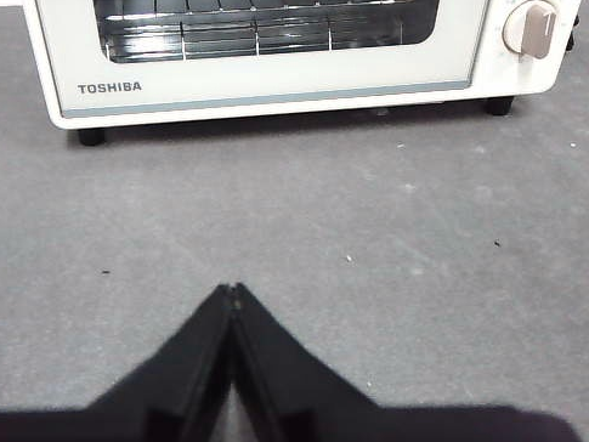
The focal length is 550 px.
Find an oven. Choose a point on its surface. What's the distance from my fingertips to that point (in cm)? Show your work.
Where the fingertips would meet: pixel (234, 322), depth ≈ 12.3 cm
Oven: pixel (168, 20), depth ≈ 35.4 cm
Forward = object depth − fingertip depth = 35.4 − 12.3 = 23.1 cm
Right of the fingertips ≈ -4.1 cm
Down from the fingertips ≈ -13.9 cm
Distance = √(forward² + right² + down²) = √(23.1² + (-4.1)² + (-13.9)²) = 27.3 cm
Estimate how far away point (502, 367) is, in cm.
24.4
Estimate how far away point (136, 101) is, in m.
0.38
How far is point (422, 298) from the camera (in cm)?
27.8
